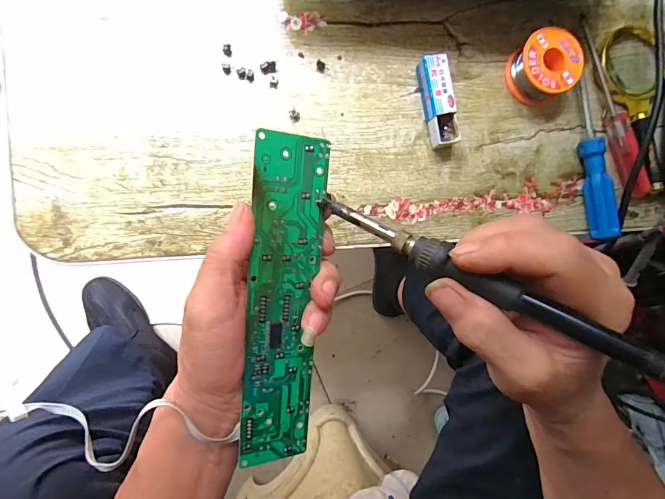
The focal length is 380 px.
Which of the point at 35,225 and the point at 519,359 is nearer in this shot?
the point at 519,359

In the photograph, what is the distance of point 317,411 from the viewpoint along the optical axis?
0.781 meters

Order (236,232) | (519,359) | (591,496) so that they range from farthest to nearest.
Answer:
1. (591,496)
2. (236,232)
3. (519,359)

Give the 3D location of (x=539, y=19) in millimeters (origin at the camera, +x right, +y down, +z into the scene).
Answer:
(190, -210, 353)

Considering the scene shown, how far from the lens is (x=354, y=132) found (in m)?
0.328

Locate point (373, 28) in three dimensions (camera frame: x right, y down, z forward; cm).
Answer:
(3.6, -19.1, 33.6)

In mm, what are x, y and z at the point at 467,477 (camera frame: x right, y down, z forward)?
(128, 216, 350)

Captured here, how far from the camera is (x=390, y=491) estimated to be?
1.726 feet

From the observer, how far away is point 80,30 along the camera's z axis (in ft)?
1.002

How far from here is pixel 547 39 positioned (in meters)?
0.323

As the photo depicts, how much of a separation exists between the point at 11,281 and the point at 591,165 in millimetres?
975

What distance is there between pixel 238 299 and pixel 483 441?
10.04 inches

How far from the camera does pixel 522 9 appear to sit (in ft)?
1.140

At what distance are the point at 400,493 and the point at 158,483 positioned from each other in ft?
1.318

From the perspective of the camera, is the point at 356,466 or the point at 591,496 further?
the point at 356,466

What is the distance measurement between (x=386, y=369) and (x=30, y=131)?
71.9 cm

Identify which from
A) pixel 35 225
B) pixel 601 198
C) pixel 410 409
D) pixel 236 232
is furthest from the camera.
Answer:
pixel 410 409

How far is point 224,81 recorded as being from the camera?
31.8 centimetres

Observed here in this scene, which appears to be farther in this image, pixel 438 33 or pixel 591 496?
pixel 438 33

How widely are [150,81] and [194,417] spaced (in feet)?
0.850

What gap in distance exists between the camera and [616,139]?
0.350 m

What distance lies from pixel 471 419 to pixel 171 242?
30.4cm

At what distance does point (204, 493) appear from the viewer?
0.238 m
